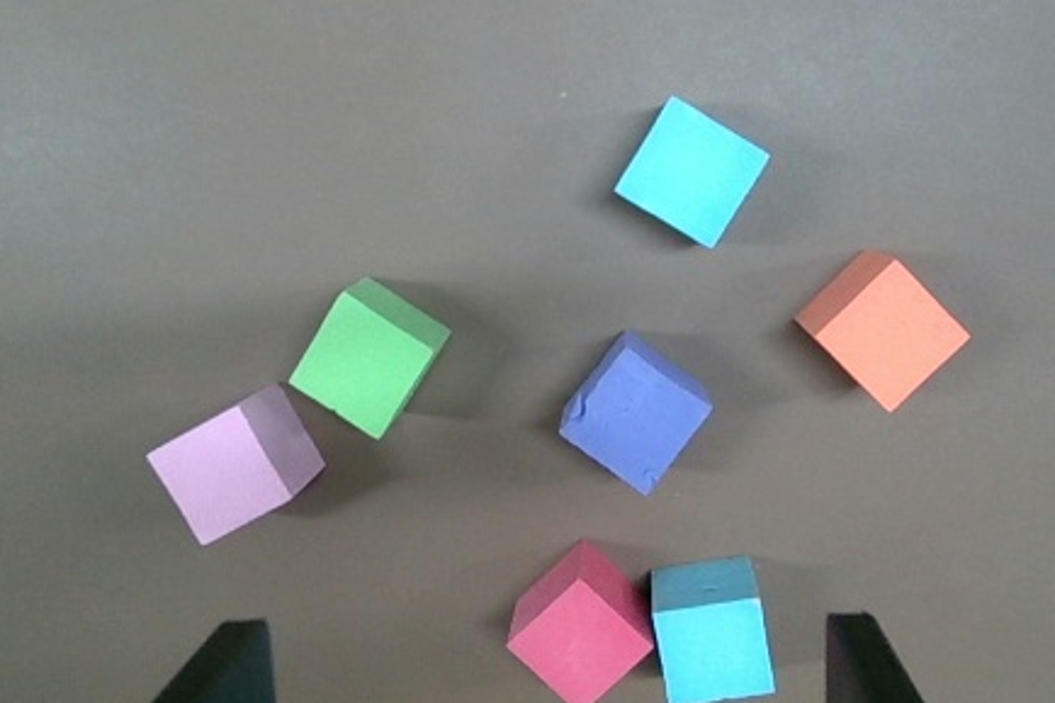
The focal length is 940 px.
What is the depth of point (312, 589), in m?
0.589
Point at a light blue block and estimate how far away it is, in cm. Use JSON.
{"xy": [691, 173], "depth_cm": 49.0}
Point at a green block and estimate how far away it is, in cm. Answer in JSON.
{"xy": [368, 361], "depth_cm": 50.5}
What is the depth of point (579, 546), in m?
0.572
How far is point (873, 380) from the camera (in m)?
0.500
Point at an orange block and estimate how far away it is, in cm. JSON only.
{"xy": [876, 317], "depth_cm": 49.7}
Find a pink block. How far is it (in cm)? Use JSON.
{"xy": [249, 458], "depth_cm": 51.1}
